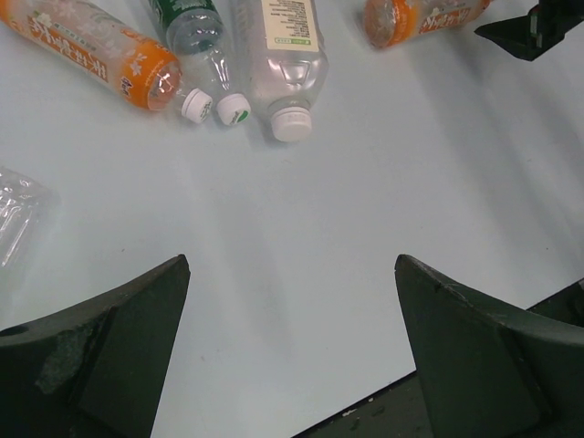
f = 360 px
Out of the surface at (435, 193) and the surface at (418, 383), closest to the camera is the surface at (418, 383).
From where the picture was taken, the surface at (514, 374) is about 6.5cm away.
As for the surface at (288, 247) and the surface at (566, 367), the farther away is the surface at (288, 247).
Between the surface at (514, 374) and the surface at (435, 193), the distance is 38.7cm.
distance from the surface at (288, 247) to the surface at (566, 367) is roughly 31.9cm
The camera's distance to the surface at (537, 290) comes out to 42.4cm.
